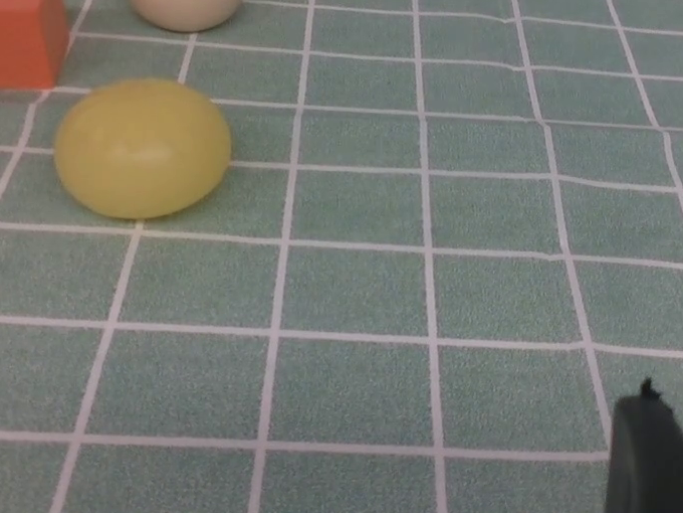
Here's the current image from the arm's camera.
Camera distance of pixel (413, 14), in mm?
420 millimeters.
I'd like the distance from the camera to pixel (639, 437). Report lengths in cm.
9.7 centimeters.
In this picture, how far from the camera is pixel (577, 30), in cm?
41.7 centimeters.
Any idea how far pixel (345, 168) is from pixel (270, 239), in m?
0.047 meters.
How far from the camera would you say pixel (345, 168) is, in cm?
33.8 centimeters.
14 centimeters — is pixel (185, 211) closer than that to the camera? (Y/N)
N.
